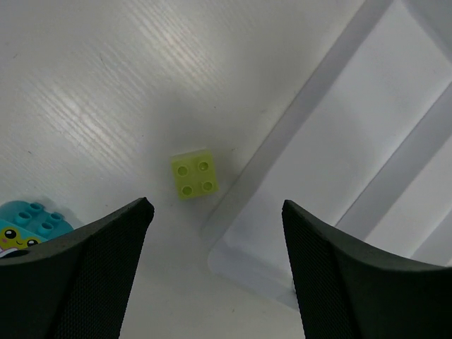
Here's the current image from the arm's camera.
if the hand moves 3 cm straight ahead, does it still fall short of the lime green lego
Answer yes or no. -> yes
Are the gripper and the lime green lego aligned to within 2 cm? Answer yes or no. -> no
